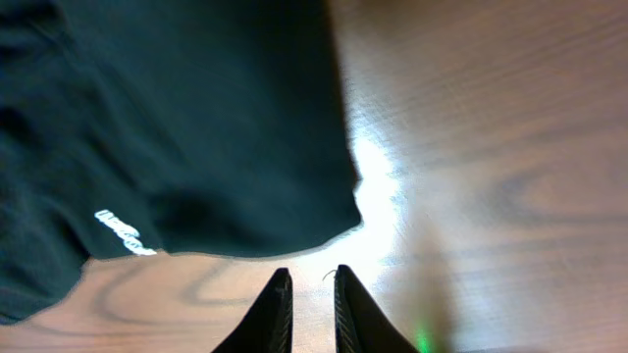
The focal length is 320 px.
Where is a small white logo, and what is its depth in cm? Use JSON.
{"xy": [128, 233], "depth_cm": 19.5}
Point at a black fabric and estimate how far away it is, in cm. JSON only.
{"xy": [173, 138], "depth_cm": 15.3}
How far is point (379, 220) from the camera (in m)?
0.20
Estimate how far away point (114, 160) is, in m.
0.17
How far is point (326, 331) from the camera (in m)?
0.26
